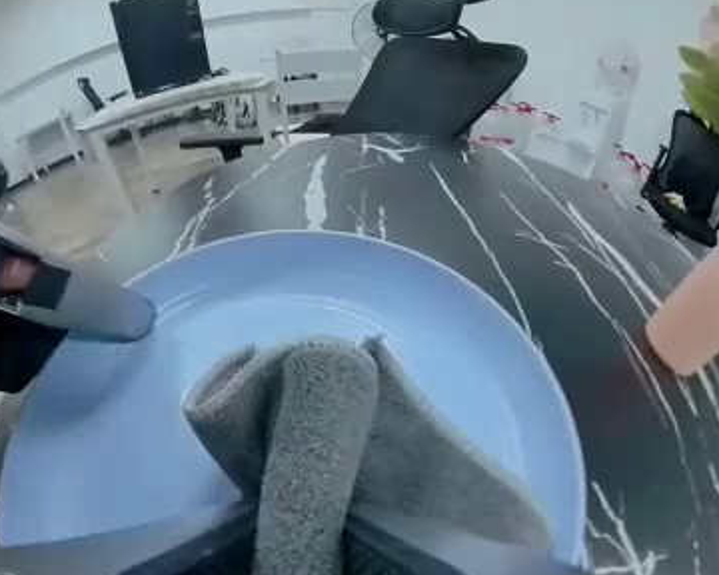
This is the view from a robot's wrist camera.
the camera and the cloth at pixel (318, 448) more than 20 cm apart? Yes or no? No
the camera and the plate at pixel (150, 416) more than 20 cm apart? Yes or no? No
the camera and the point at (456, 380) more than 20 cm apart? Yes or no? No
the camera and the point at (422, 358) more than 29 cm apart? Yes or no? No
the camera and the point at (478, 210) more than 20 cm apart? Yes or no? Yes
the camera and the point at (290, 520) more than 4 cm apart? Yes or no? Yes
